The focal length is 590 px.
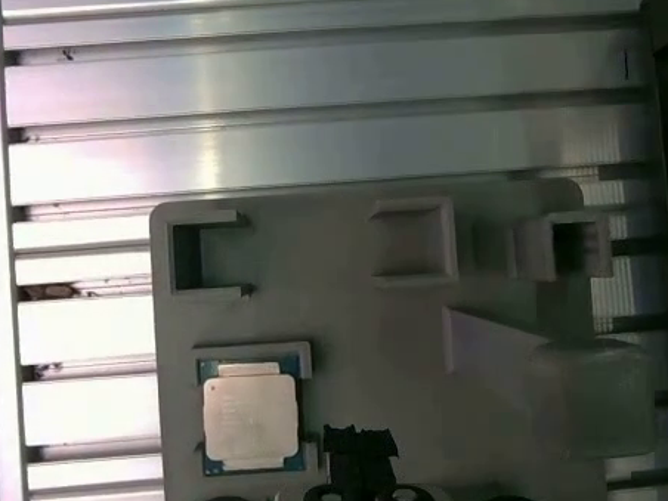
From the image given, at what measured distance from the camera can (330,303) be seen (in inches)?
11.39

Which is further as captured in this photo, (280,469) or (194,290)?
(280,469)

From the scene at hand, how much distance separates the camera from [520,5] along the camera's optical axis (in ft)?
0.991

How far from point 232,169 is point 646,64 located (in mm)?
223

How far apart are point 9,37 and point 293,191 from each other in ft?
0.540

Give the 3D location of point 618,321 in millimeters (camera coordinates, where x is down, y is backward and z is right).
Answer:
(36, -304, 147)

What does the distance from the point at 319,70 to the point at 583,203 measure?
15.0 cm

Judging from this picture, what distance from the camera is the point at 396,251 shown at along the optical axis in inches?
11.45

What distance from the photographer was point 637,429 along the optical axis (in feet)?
0.503

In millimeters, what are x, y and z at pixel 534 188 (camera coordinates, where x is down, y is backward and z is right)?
(-32, -296, 101)

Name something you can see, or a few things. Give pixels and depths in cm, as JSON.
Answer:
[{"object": "grey plate", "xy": [340, 312], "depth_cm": 28.9}]

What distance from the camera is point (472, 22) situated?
0.987 ft

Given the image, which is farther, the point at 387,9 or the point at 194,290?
the point at 387,9

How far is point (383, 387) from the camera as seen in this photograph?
11.44 inches

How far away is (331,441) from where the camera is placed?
16.4cm

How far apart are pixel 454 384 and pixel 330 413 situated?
0.206 ft

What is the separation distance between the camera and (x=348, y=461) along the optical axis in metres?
0.147
